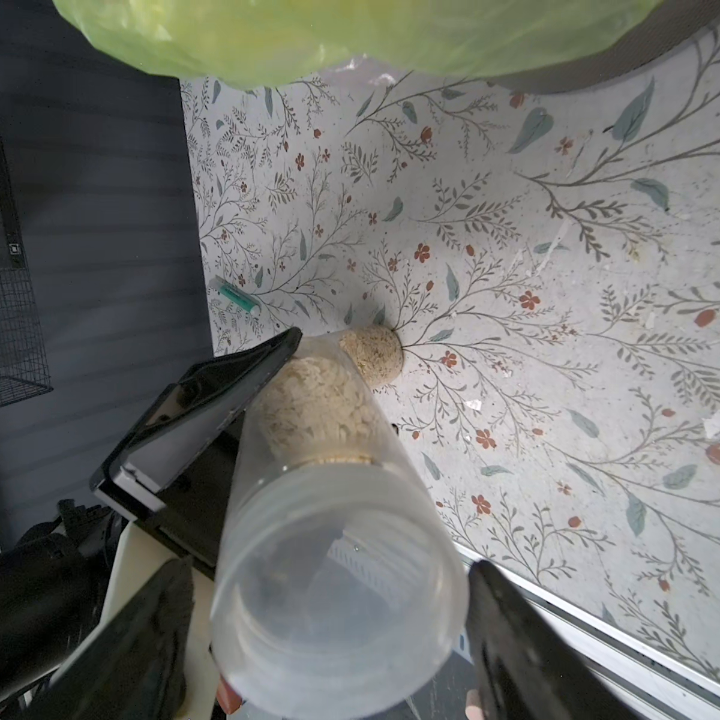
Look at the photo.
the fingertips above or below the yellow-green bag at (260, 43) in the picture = below
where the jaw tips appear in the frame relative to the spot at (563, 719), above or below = above
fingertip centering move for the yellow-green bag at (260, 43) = 17 mm left; 106 mm up
